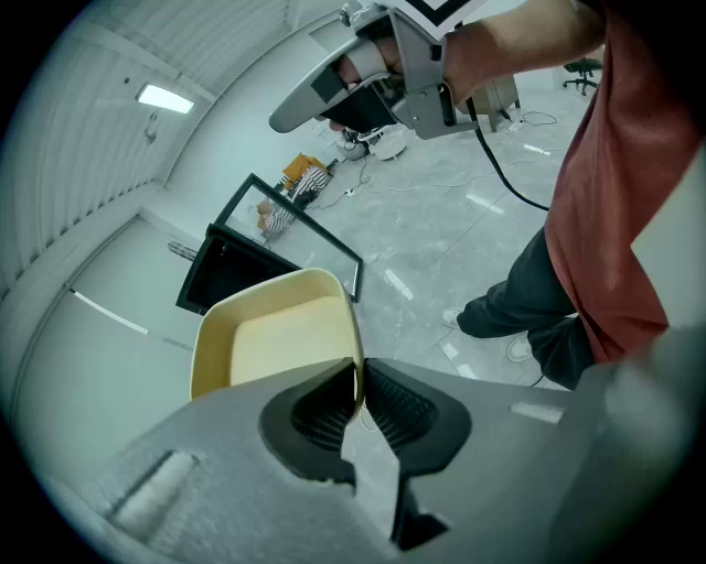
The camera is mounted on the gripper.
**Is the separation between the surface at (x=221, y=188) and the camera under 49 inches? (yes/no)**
No.

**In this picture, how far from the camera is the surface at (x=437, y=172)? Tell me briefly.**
In camera coordinates, the surface at (x=437, y=172) has a depth of 50.7 inches.

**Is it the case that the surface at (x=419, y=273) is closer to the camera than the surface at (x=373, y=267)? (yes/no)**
Yes.

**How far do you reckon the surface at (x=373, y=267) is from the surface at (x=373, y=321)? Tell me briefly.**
Between the surface at (x=373, y=267) and the surface at (x=373, y=321), the distance is 17.3 inches.

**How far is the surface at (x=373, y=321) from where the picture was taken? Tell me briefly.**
In camera coordinates, the surface at (x=373, y=321) has a depth of 44.2 inches.

